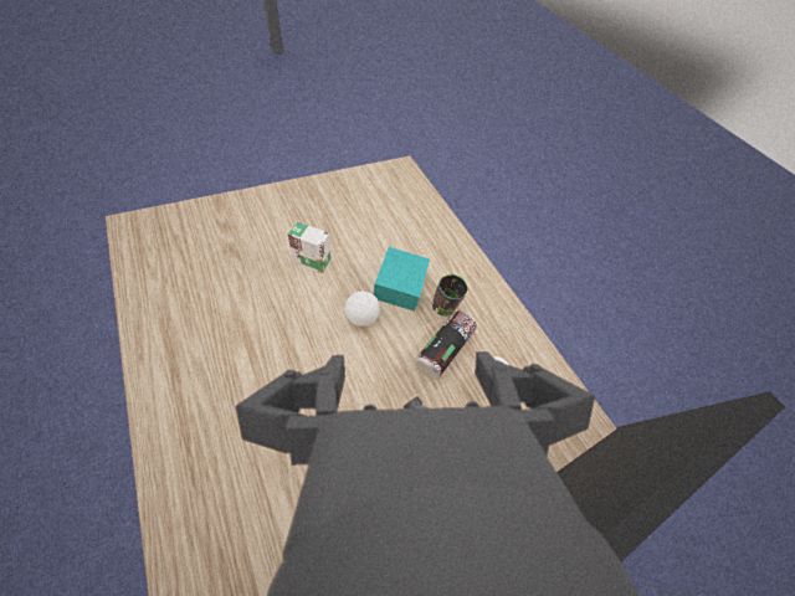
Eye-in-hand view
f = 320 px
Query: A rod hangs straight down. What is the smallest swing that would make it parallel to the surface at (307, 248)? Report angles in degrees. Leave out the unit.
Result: 1
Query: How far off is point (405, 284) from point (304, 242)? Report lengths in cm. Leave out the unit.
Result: 20.3
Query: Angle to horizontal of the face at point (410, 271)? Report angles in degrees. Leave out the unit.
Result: 0
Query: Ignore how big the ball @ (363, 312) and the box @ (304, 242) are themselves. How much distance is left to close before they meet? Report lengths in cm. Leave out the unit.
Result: 9.3
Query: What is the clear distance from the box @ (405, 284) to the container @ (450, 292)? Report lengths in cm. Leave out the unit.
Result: 2.6
